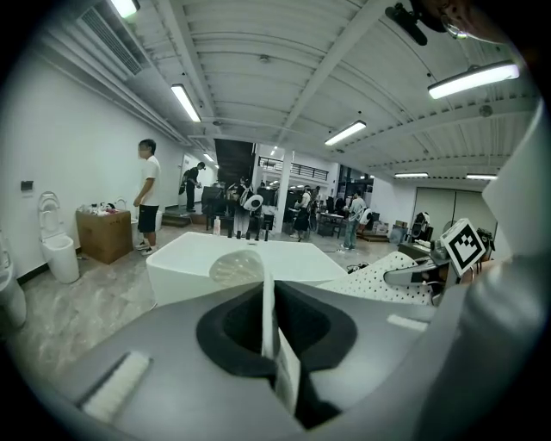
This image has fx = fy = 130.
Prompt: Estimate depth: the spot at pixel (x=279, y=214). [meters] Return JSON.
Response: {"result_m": 4.009}

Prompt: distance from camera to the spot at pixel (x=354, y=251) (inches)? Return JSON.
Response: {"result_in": 125.7}

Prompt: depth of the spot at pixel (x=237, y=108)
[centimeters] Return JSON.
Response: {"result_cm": 233.3}

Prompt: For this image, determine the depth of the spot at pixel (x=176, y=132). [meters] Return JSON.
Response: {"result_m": 2.638}

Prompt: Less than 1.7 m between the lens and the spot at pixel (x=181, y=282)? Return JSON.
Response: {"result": true}

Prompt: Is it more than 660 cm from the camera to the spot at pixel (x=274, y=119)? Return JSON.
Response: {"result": false}

